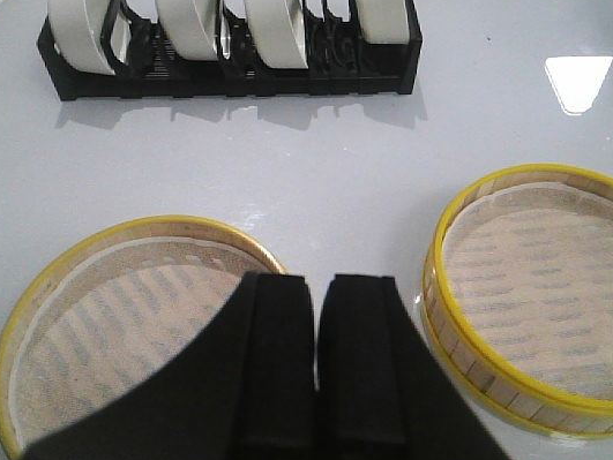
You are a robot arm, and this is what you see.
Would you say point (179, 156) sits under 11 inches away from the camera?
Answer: nope
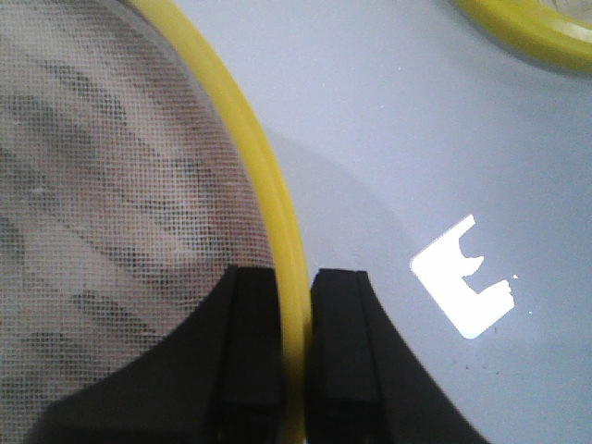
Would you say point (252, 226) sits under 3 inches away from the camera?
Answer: nope
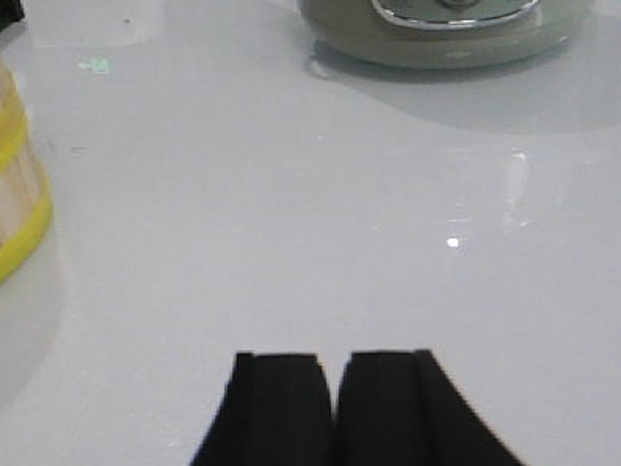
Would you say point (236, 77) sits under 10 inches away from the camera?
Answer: nope
